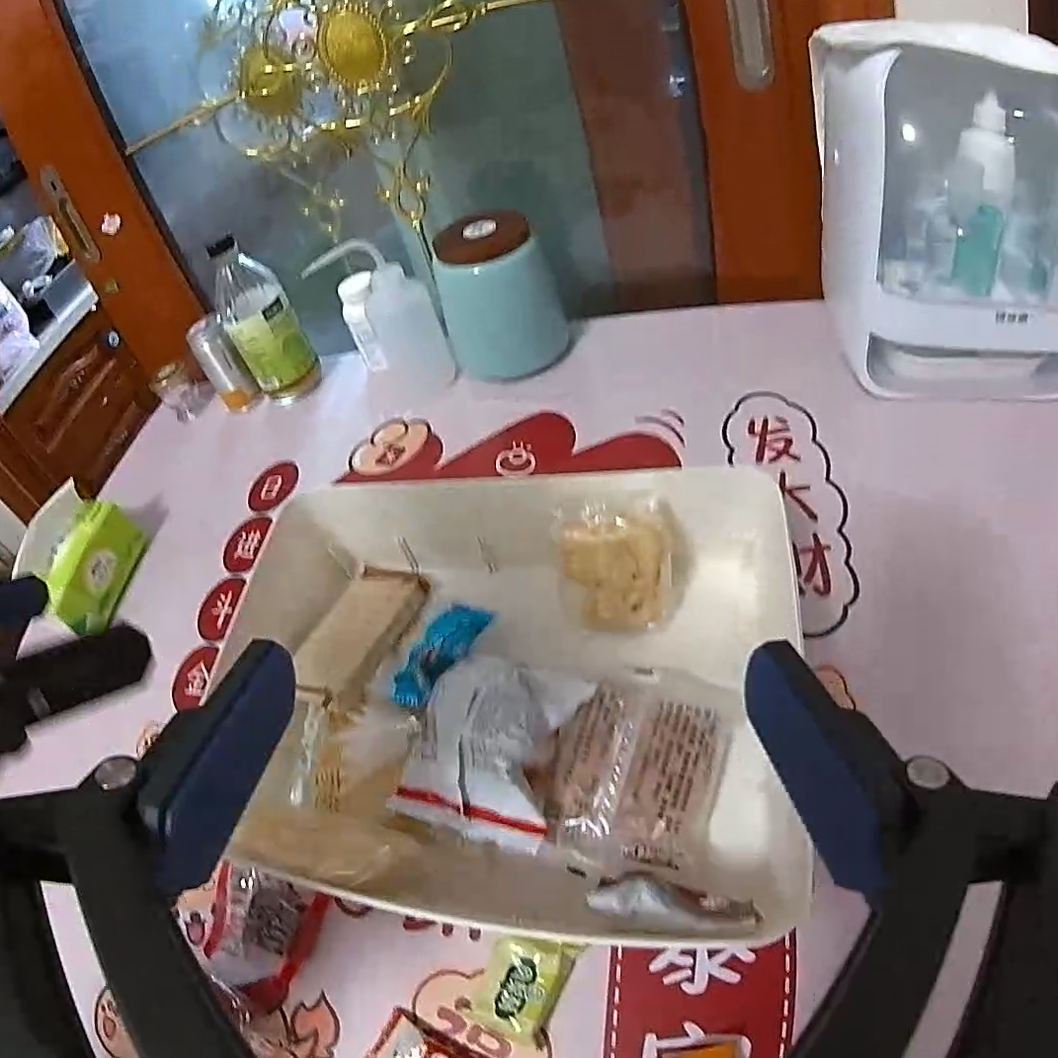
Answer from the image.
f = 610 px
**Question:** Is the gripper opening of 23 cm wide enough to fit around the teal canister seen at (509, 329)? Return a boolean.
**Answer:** true

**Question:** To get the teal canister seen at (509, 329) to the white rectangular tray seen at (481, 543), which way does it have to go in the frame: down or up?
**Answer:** down

